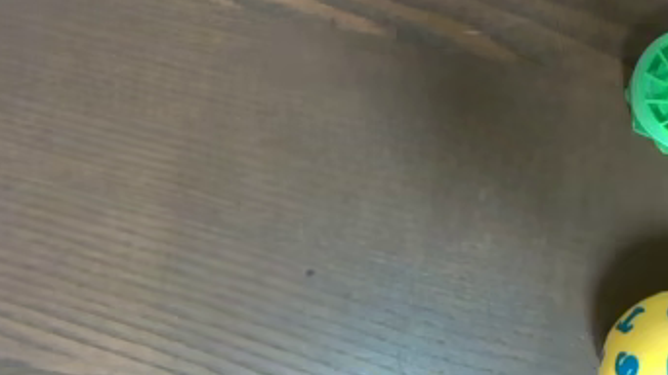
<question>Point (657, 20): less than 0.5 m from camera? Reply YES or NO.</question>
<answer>YES</answer>
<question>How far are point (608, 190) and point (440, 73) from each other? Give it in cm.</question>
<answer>9.4</answer>
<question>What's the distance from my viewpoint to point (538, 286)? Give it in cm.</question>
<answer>27.3</answer>
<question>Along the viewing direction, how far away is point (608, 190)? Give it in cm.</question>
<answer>27.1</answer>
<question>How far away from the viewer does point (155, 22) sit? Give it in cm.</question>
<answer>33.0</answer>
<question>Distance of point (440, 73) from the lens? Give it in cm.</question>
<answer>29.4</answer>
